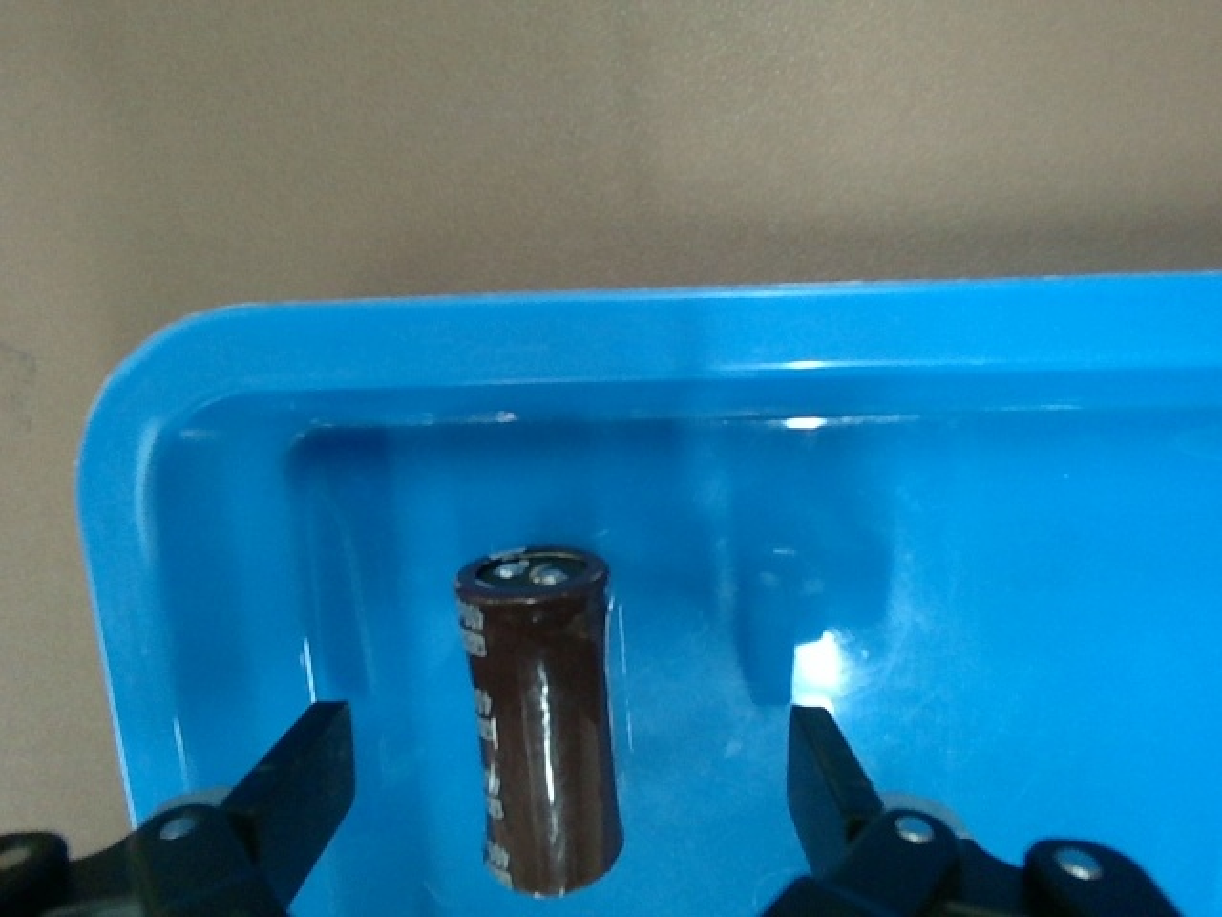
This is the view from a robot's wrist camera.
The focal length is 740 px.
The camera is 6.0 inches above the tabletop.
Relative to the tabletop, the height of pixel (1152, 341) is 1.3 inches.
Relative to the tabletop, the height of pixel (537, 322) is 1.3 inches.
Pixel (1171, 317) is 1.3 inches above the tabletop.
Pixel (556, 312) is 1.3 inches above the tabletop.
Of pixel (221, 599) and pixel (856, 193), pixel (221, 599) is higher.
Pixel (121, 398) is 1.3 inches above the tabletop.
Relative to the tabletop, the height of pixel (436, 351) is 1.3 inches.
